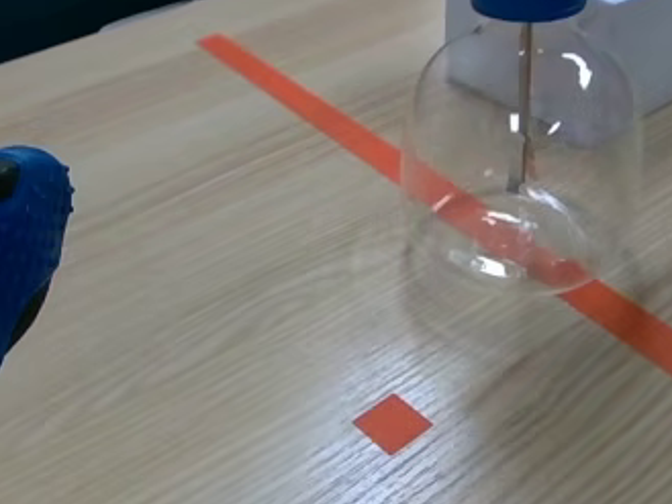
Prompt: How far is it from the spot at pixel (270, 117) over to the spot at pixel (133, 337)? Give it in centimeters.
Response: 17.3cm

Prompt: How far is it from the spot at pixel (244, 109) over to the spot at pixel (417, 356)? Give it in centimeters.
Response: 21.0cm

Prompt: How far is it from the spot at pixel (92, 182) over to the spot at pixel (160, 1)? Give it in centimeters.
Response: 30.3cm

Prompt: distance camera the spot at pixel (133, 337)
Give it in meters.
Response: 0.321m

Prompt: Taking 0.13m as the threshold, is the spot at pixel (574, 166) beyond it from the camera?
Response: yep

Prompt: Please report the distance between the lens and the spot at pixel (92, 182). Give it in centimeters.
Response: 40.7cm

